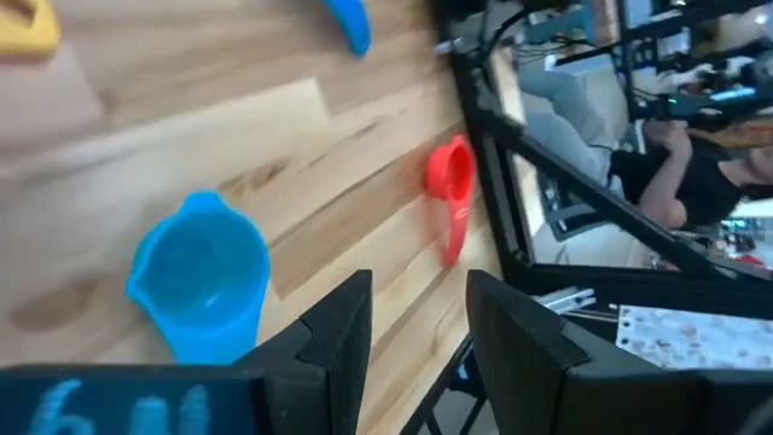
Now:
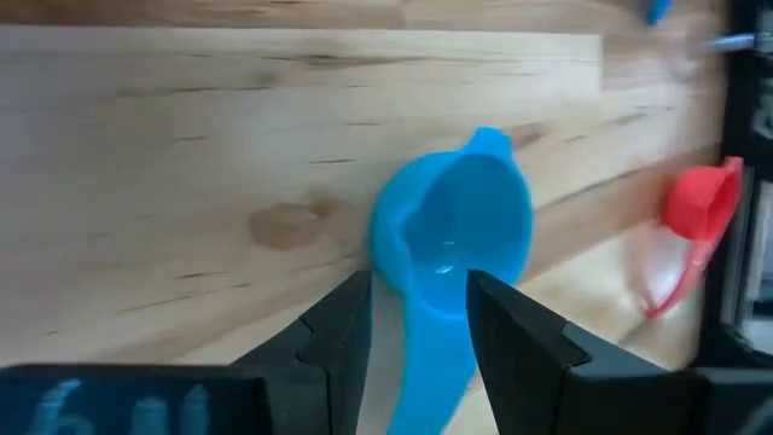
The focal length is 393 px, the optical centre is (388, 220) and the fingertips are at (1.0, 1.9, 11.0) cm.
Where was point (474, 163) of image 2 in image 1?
[195, 220]
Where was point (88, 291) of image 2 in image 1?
out of view
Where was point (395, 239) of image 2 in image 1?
[138, 296]
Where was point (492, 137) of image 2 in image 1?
[198, 199]
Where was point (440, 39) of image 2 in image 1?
[150, 130]
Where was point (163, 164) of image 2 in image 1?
out of view
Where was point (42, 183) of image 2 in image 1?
out of view
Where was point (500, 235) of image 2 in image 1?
[241, 262]
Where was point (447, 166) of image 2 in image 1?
[165, 231]
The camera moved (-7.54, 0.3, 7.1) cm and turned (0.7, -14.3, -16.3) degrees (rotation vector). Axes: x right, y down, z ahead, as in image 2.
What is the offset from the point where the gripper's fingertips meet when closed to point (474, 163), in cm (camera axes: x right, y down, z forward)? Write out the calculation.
Match in image 1: (195, 220)
Lens distortion: small
Corrected for the turn = (195, 220) rotated by (-0.7, 14.3, 16.3) degrees = (311, 188)
Shift in x = 311 - 474 = -163 px
Pixels from centre = 311 - 388 = -77 px
Depth = (focal length × move right - pixels from centre × move ahead) / shift = (393 × (-7.54) - (-77) × 7.1) / (-163) = (-2963.22 - (-546.7)) / (-163) = -2416.52 / (-163) = 14.8 cm
Right of the camera = (x - centre x) × depth / focal length = (474 - 388) × 14.8 / 393 = 3.2 cm
Down from the camera = (y - centre y) × depth / focal length = (163 - 220) × 14.8 / 393 = -2.1 cm
Offset = (right, down, depth) - fingertips = (3.2, -2.1, 14.8) - (1.0, 1.9, 11.0) = (2.2, -4.0, 3.8) cm
Would the fingertips close on that exact spot? no
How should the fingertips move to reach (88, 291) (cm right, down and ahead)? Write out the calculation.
Match in image 1: out of view, so can't triangulate
Depth by eye ≈ 11.0 cm
Right of the camera = (x - centre x) × depth / focal length = (88 - 388) × 11.0 / 393 = -8.4 cm
Down from the camera = (y - centre y) × depth / focal length = (291 - 220) × 11.0 / 393 = 2.0 cm
Offset = (right, down, depth) - fingertips = (-8.4, 2.0, 11.0) - (1.0, 1.9, 11.0) = (-9.4, 0.1, 0.0) cm
Would the fingertips close on that exact spot? no
